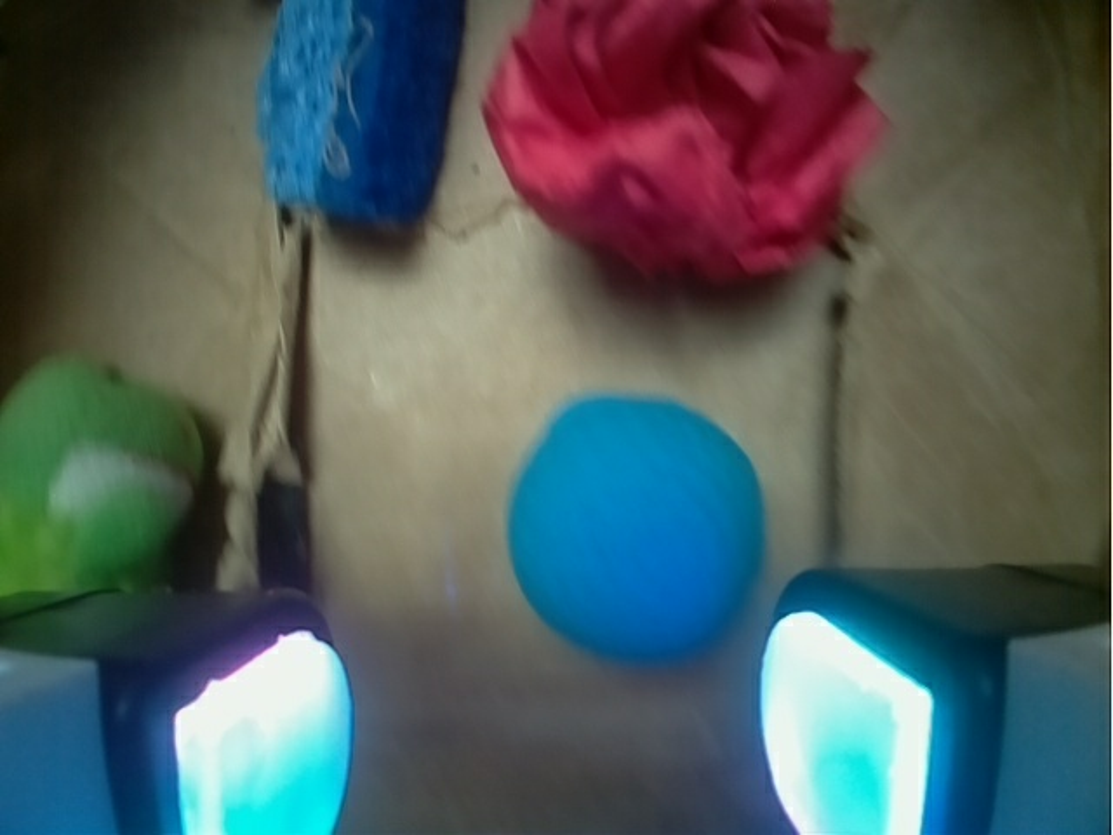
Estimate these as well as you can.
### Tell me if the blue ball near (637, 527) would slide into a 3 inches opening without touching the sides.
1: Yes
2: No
1

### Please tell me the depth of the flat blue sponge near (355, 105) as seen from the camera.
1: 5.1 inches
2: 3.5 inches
2

